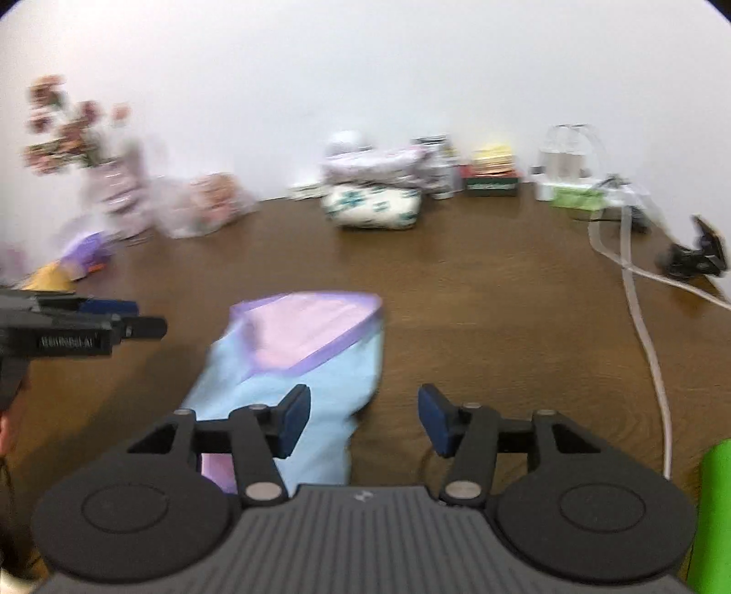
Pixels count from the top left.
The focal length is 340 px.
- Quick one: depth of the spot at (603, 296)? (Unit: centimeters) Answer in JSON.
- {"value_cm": 28.1}
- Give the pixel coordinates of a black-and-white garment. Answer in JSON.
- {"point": null}
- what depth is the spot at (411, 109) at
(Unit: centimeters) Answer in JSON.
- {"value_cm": 57.8}
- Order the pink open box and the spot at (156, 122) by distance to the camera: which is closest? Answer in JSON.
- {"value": null}
